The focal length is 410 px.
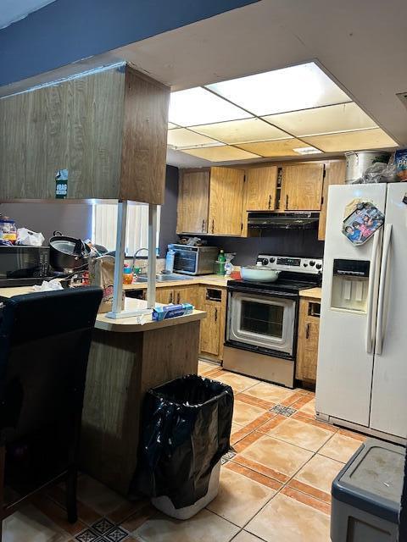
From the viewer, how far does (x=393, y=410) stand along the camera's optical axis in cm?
282

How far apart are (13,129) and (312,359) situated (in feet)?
9.61

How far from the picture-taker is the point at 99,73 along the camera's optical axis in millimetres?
2064

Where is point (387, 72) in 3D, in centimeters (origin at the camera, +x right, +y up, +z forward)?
(88, 95, 196)

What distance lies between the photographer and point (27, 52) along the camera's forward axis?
2279 mm

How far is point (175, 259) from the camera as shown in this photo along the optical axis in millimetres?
4867

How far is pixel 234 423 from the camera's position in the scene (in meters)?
3.02

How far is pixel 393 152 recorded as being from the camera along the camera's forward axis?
11.0 feet

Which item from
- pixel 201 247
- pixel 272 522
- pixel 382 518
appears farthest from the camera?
pixel 201 247

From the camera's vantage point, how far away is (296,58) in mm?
1856

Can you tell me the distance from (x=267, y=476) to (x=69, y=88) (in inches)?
95.3

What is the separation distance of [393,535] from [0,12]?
9.45 ft

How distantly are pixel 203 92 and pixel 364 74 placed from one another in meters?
0.89

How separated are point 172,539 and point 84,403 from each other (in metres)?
0.81

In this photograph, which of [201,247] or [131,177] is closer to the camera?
[131,177]

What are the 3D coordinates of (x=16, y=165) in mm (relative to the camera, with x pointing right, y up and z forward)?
(-1146, 647, 2508)

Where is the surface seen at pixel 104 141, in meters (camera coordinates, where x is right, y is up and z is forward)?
(-0.50, 0.65, 2.05)

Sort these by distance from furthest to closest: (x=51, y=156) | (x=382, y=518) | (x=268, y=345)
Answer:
(x=268, y=345)
(x=51, y=156)
(x=382, y=518)

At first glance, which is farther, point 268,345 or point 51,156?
point 268,345

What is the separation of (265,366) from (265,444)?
4.07ft

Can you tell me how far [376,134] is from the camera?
3.10 meters

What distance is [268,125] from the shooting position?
9.86 ft

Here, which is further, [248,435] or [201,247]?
[201,247]
